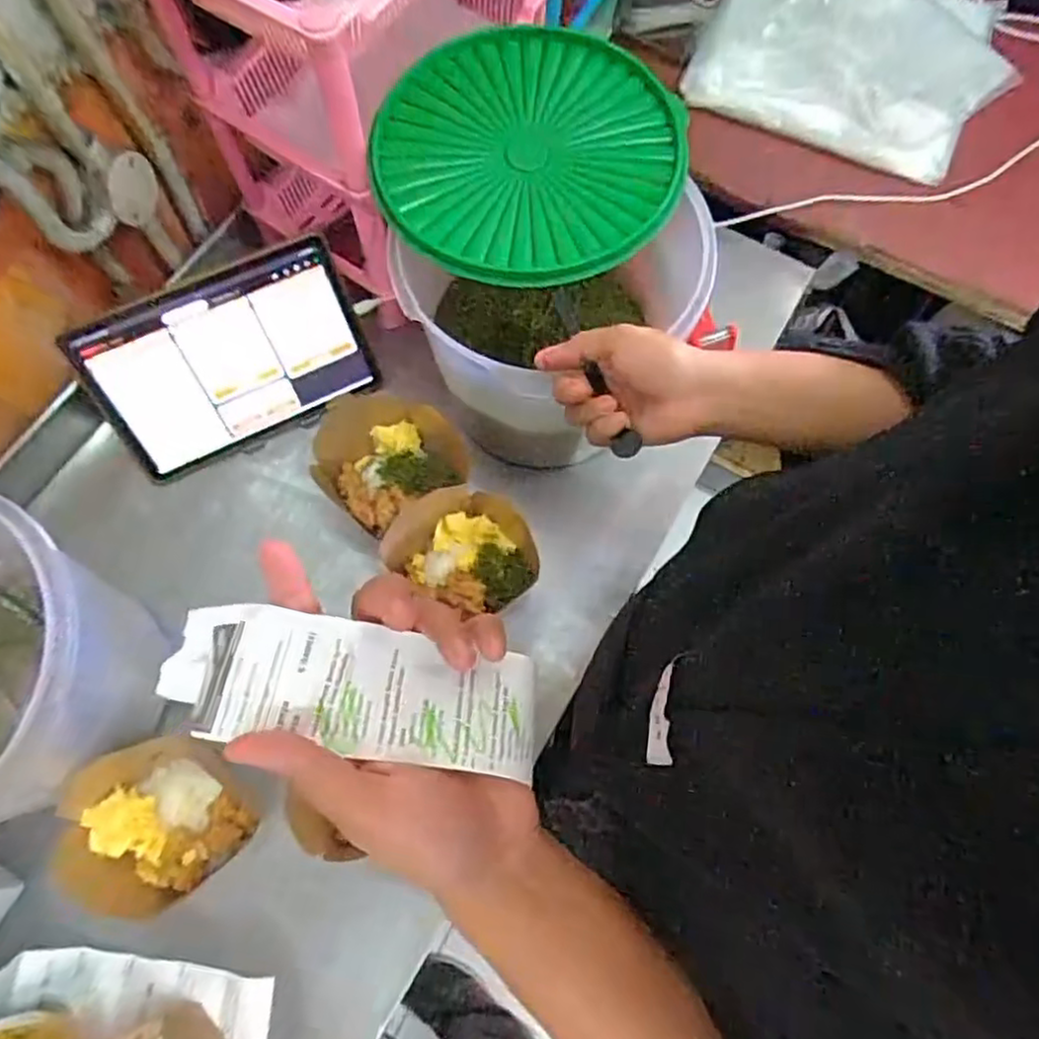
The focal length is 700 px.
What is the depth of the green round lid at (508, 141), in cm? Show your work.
Endpoints: (366, 158), (688, 158)
Real size ≈ 25.7 cm
Size in pixels = 688 - 366 = 322 px
Distance = focal length × real size / size in pixels = 700 × 25.7 / 322 = 55.9 cm
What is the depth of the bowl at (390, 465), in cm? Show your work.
Endpoints: (326, 495), (445, 416)
Real size ≈ 13.9 cm
Size in pixels = √((445 - 326)² + (495 - 416)²) = 143 px
Distance = focal length × real size / size in pixels = 700 × 13.9 / 143 = 68.0 cm
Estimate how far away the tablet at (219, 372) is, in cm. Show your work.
Endpoints: (102, 413), (349, 303)
Real size ≈ 26.3 cm
Size in pixels = √((349 - 102)² + (413 - 303)²) = 270 px
Distance = focal length × real size / size in pixels = 700 × 26.3 / 270 = 68.2 cm
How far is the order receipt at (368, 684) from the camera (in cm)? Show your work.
Endpoints: (160, 667), (534, 717)
Real size ≈ 15.8 cm
Size in pixels = √((534 - 160)² + (717 - 667)²) = 377 px
Distance = focal length × real size / size in pixels = 700 × 15.8 / 377 = 29.3 cm
